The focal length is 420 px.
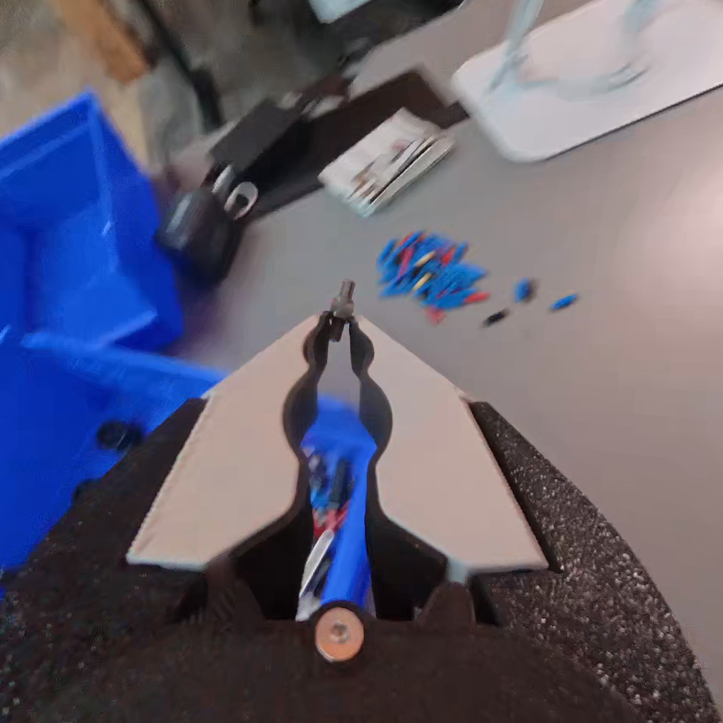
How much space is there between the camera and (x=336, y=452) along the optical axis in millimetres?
301

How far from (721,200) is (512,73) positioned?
0.699 ft

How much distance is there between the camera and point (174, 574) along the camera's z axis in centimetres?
6.1

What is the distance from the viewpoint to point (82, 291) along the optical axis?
1.500ft

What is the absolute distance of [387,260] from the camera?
0.364 meters

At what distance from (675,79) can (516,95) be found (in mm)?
125

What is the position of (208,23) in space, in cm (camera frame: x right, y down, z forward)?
(-80.6, -177.2, 218.8)

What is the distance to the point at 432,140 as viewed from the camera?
393 mm

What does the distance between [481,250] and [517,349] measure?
0.094 metres

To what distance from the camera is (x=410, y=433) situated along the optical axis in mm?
88

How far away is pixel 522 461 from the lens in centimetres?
8.3

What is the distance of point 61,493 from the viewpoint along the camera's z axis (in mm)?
351

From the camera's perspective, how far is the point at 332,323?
0.473ft

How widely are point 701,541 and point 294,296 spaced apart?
12.75 inches

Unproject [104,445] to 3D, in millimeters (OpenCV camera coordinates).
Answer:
(-210, 68, 336)

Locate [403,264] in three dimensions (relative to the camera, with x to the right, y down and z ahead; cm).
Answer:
(3.5, -8.1, 35.7)
